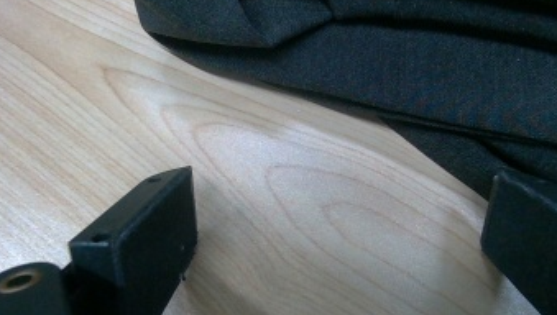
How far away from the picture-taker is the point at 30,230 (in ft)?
0.386

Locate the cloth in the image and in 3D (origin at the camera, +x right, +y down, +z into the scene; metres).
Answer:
(449,66), at (0.055, -0.029, 0.112)

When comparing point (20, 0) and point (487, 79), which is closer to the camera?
point (487, 79)

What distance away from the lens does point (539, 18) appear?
0.352 feet

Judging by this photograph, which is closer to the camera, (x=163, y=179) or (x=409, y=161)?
(x=163, y=179)

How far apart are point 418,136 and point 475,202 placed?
0.027 metres

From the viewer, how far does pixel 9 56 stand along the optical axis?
14.8cm

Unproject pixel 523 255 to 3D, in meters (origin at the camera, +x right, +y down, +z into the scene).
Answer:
(0.054, 0.021, 0.073)

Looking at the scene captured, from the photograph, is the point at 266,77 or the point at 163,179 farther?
the point at 266,77

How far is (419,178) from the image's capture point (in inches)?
4.41

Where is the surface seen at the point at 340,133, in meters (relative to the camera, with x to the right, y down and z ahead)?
(0.021, -0.008, 0.119)

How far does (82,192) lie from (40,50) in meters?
0.067

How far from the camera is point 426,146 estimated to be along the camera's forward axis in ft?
0.373

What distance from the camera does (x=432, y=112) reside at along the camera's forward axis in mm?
109

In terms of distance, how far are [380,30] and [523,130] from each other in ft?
0.180

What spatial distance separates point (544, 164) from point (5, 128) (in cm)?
17.7

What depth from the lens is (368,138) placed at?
11.9 cm

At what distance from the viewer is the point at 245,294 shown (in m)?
0.105
